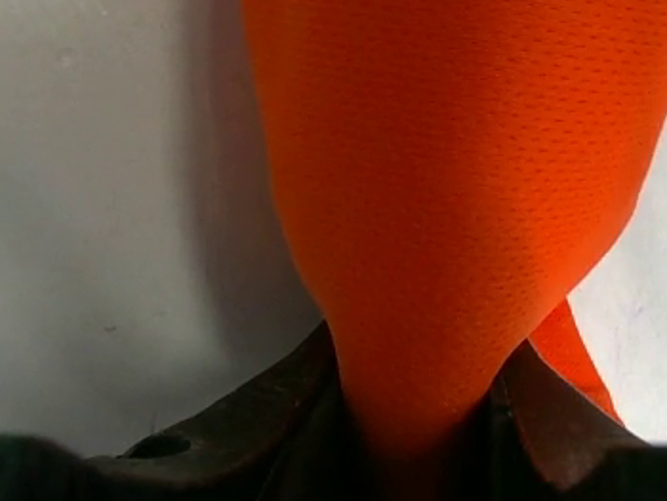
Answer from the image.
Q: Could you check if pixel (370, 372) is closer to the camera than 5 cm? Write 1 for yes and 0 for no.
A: 0
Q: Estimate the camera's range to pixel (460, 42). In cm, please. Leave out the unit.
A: 8.1
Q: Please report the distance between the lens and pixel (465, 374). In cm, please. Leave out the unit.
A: 10.1
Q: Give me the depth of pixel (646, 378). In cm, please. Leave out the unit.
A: 20.3
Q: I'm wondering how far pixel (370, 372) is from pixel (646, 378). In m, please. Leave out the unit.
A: 0.131
